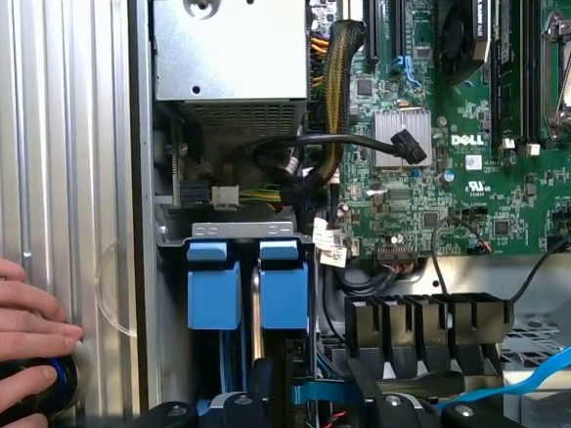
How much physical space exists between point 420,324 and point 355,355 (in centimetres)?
4.5

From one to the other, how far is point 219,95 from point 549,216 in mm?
294

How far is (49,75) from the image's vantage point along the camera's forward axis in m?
0.329

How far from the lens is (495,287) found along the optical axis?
13.00 inches

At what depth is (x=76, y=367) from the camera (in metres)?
0.308

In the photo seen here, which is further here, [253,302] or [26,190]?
[26,190]

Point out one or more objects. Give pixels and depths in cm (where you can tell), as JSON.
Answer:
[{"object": "blue data cable", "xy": [547, 372]}, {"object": "round black knob", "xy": [41, 403], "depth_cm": 28.1}]

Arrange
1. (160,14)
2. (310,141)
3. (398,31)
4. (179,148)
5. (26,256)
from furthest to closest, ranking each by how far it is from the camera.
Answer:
(26,256) → (398,31) → (310,141) → (179,148) → (160,14)

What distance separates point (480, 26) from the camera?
0.793ft

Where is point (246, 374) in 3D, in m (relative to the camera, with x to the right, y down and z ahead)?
(-0.019, 0.081, 0.190)

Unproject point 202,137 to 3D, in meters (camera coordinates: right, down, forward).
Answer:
(-0.043, -0.040, 0.203)

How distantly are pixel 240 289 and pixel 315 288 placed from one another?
0.115ft

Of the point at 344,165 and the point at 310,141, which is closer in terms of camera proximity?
the point at 310,141

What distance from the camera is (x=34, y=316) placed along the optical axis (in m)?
0.288

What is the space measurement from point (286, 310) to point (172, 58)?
0.118 m

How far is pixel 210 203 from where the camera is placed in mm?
222

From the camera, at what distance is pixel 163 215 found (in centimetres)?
18.1

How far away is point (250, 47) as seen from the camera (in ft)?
0.527
